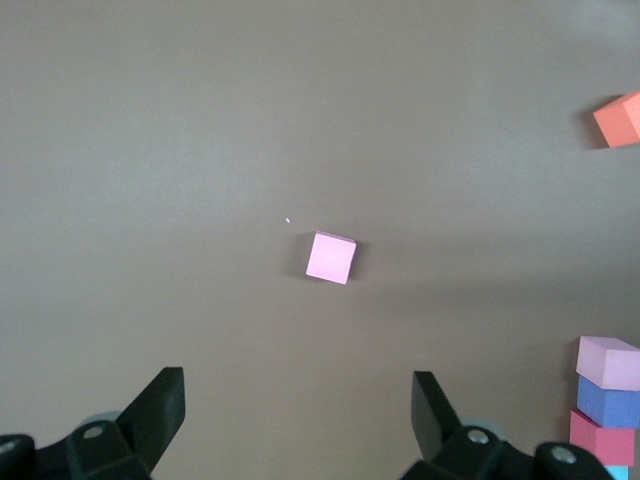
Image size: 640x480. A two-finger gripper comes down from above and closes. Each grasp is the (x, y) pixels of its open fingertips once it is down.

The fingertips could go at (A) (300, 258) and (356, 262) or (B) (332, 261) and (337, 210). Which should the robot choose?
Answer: A

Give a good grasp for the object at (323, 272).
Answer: [[305, 249], [355, 261]]

